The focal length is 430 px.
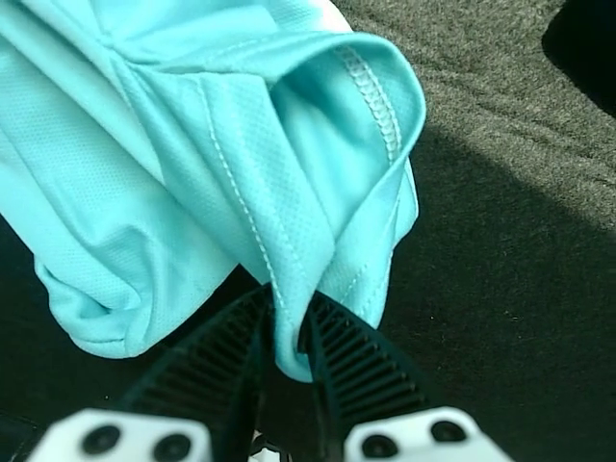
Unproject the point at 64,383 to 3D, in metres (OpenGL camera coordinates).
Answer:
(-0.135, -0.081, -0.231)

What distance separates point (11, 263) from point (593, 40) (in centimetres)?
27.0

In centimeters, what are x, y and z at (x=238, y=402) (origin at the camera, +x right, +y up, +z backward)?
(-1.7, -3.5, -9.0)

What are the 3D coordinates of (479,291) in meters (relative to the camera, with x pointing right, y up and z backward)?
(0.079, -0.029, -0.212)

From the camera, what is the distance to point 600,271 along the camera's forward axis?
209mm

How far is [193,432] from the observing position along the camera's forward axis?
7.3 cm

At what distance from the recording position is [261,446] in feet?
0.81

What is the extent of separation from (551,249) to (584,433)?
12.3 centimetres

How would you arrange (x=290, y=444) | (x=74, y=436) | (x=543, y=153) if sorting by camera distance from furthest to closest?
(x=290, y=444)
(x=543, y=153)
(x=74, y=436)

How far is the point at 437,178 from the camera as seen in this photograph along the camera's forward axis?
0.19m

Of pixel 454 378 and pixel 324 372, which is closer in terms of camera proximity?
pixel 324 372

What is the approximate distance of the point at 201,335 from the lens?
0.10m

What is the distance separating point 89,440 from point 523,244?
0.19 meters

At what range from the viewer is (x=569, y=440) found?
0.25 metres

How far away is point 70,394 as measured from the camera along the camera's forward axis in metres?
0.23

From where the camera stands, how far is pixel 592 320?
219 mm

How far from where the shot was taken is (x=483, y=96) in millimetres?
178

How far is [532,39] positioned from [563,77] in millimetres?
20

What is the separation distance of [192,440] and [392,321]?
158 millimetres

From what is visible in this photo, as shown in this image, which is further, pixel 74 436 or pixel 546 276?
pixel 546 276

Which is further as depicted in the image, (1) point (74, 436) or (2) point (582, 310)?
(2) point (582, 310)

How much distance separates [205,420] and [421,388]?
0.04 meters

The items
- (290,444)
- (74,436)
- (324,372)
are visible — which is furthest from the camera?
(290,444)
